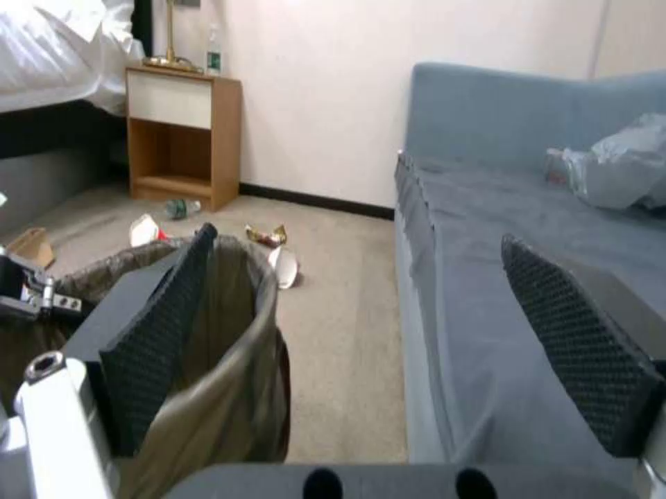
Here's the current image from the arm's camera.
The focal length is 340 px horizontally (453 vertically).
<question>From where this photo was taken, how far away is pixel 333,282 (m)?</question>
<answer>1.049 m</answer>
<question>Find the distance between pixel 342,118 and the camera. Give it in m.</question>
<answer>1.545 m</answer>
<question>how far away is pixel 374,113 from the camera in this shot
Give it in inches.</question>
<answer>60.0 in</answer>
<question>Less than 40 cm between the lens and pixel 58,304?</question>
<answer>Yes</answer>
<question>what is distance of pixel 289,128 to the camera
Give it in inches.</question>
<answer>62.3 in</answer>
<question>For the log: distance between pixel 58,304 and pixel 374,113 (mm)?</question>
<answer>1389 mm</answer>
